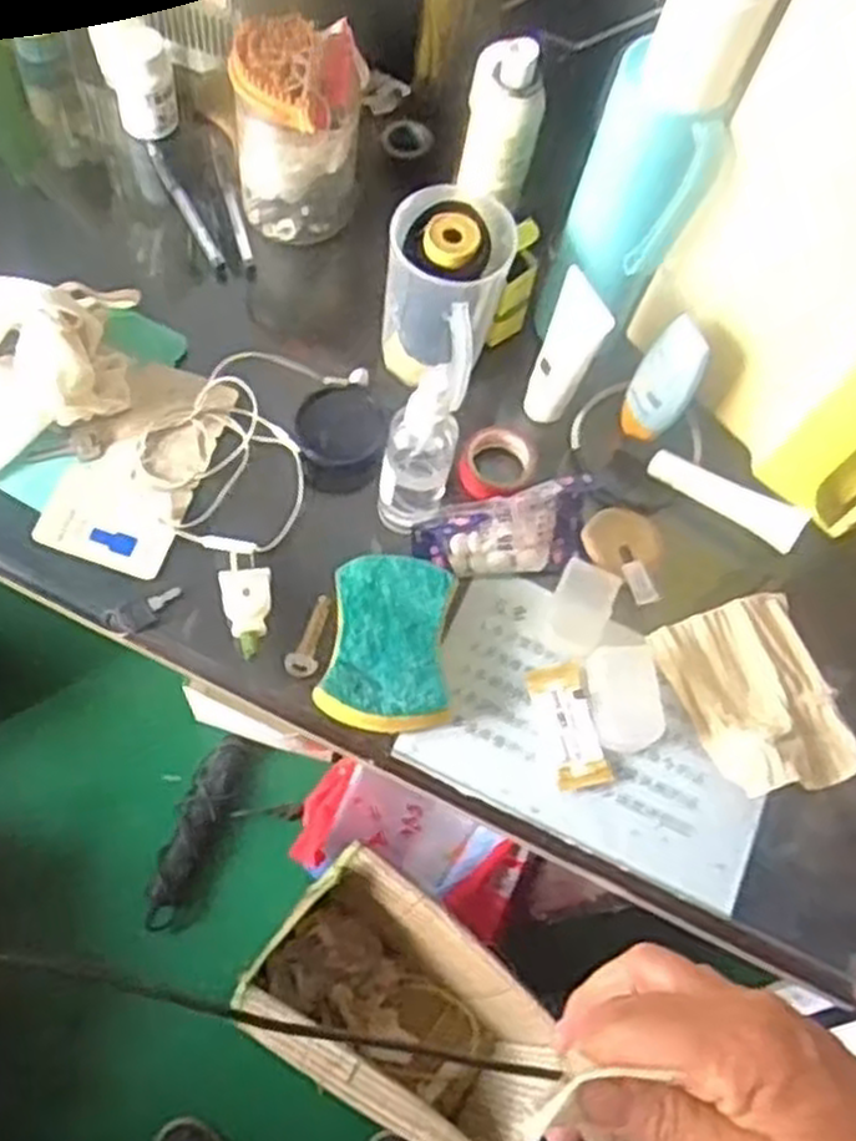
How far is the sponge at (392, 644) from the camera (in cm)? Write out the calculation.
Edges: (385, 554), (386, 735)
Real size parallel to the image plane ~ 10.8 cm
Apparent size = sqrt((386 - 385)**2 + (735 - 554)**2) = 181 px
Focal length ~ 970 px
Distance from the camera = focal length * real size / apparent size = 970 * 10.8 / 181 = 57.9 cm
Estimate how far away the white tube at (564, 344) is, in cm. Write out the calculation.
Edges: (584, 273), (531, 421)
Real size parallel to the image plane ~ 10.1 cm
Apparent size = sqrt((584 - 531)**2 + (421 - 273)**2) = 157 px
Distance from the camera = focal length * real size / apparent size = 970 * 10.1 / 157 = 62.4 cm
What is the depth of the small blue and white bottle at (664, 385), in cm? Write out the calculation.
Edges: (694, 321), (632, 438)
Real size parallel to the image plane ~ 8.5 cm
Apparent size = sqrt((694 - 632)**2 + (438 - 321)**2) = 132 px
Distance from the camera = focal length * real size / apparent size = 970 * 8.5 / 132 = 62.5 cm
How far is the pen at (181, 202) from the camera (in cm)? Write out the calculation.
Edges: (146, 142), (226, 275)
Real size parallel to the image plane ~ 11.9 cm
Apparent size = sqrt((226 - 146)**2 + (275 - 142)**2) = 155 px
Distance from the camera = focal length * real size / apparent size = 970 * 11.9 / 155 = 74.5 cm
